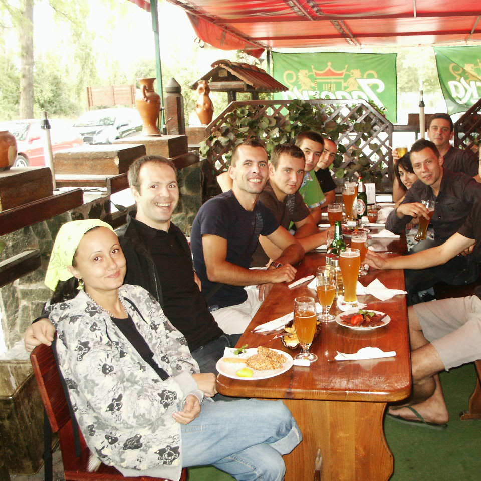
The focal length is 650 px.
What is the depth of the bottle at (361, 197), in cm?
414.8
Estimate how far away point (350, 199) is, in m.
4.17
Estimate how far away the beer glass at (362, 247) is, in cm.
309.7
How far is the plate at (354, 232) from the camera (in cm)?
390.5
